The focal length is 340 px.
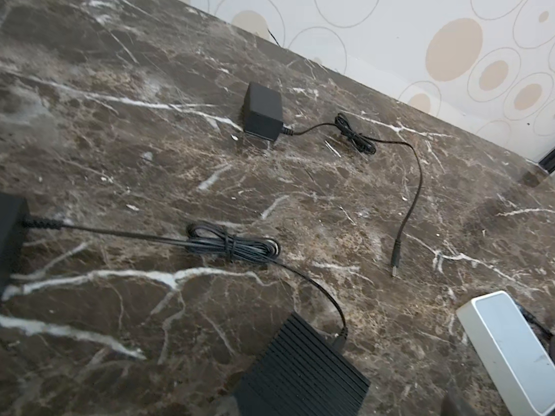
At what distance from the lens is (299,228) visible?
0.297 metres

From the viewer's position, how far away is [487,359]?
0.270m

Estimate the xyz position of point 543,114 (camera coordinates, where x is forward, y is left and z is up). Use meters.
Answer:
(0.660, -0.592, 0.197)

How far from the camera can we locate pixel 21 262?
21.0 cm

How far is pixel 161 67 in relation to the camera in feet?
1.189

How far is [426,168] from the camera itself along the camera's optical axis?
0.456 metres

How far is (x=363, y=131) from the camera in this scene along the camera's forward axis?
0.449m

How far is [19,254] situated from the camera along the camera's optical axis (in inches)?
8.25

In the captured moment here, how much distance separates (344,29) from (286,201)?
1.156 feet

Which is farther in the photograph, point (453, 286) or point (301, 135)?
point (301, 135)

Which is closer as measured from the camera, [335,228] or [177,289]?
[177,289]

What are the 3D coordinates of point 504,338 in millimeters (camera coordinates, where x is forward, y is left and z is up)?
(272, -209, -113)

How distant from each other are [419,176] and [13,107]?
0.408 meters

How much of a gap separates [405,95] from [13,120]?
22.24 inches

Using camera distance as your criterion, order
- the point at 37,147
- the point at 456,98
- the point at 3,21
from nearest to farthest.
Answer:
1. the point at 37,147
2. the point at 3,21
3. the point at 456,98

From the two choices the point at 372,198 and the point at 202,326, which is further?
the point at 372,198

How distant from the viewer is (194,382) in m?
0.197

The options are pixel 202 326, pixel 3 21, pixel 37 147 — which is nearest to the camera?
pixel 202 326

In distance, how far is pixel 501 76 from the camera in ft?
1.952

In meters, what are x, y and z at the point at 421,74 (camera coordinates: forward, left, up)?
(0.589, -0.267, 0.230)

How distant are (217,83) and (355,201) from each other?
0.618ft

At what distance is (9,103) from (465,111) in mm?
694

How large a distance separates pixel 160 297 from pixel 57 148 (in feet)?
0.408
